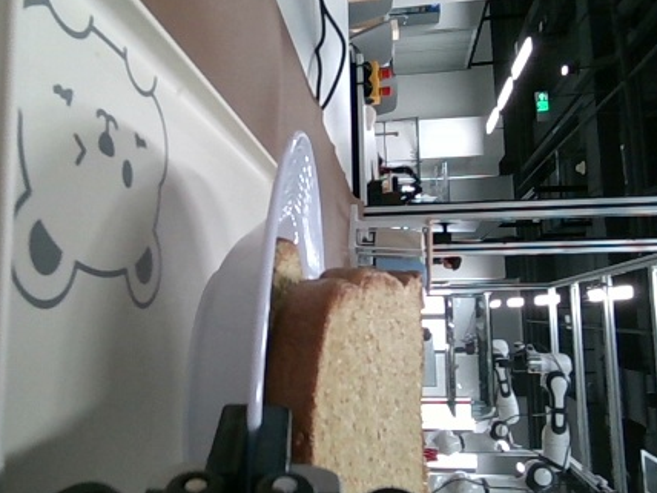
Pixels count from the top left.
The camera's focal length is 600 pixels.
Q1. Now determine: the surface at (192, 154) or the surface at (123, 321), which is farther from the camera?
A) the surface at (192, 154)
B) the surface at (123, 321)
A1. A

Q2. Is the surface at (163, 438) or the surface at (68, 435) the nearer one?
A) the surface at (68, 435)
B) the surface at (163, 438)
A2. A

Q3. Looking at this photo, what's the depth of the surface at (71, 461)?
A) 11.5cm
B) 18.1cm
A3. B

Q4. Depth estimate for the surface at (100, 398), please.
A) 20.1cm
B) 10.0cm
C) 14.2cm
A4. A

